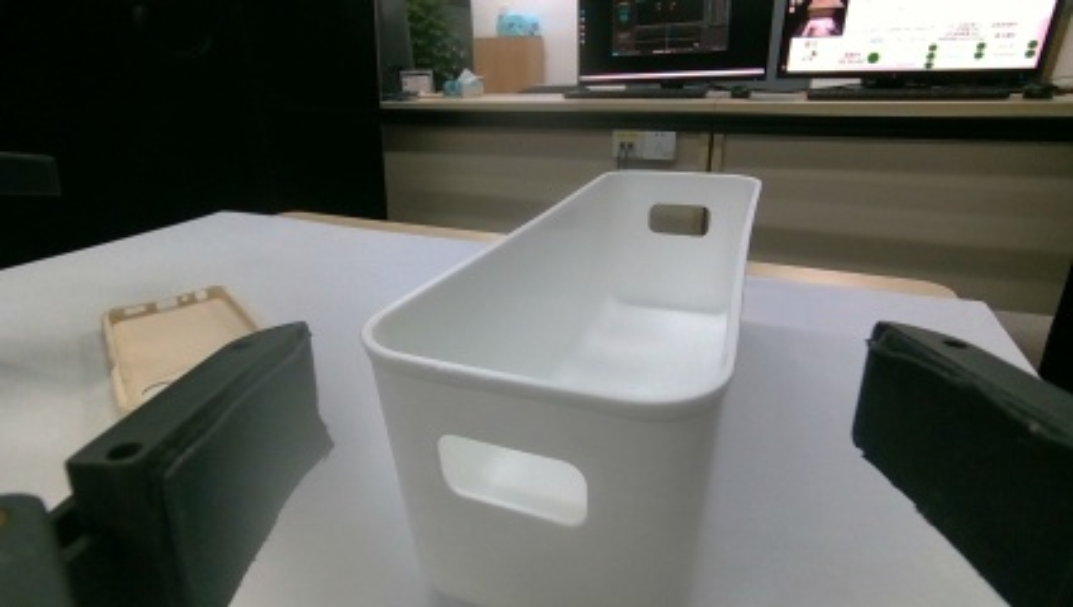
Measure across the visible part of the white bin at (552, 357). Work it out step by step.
Actual size ≈ 8.7 cm
Edges: (380, 389), (722, 389)
Size in the image = 722 - 380 = 342 px
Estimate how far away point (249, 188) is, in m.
1.634
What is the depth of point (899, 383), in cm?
7.9
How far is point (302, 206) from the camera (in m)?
1.630
